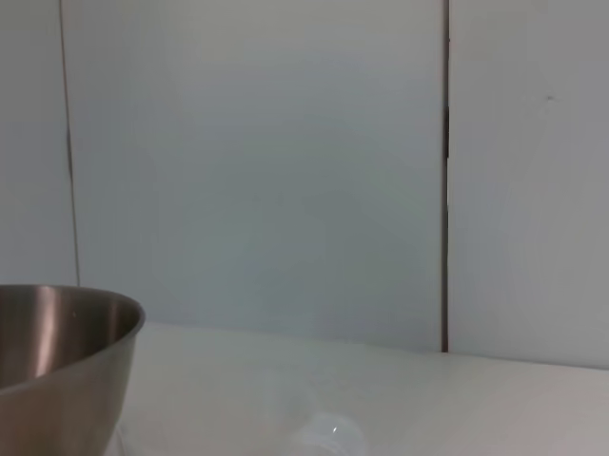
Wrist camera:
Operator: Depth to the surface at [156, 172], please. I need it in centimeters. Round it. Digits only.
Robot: 58
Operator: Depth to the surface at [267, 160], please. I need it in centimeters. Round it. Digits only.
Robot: 53
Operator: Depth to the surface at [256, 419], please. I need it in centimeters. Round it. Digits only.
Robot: 38
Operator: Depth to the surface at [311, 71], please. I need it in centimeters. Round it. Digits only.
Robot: 50
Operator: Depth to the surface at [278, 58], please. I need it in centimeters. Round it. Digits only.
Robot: 51
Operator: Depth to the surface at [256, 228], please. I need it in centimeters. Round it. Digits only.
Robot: 55
